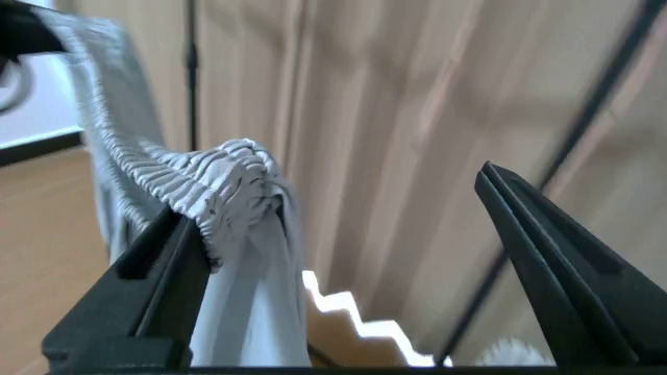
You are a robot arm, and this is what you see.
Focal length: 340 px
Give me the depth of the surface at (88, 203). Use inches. 54.6 in from the camera.
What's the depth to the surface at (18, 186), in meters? Roughly 1.400 m.
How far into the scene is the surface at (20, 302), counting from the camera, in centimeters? The surface at (20, 302) sits about 102.4 cm away.
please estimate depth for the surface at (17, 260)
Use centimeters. Roughly 113.5 cm.
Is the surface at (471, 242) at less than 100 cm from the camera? Yes
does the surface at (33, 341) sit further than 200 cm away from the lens No
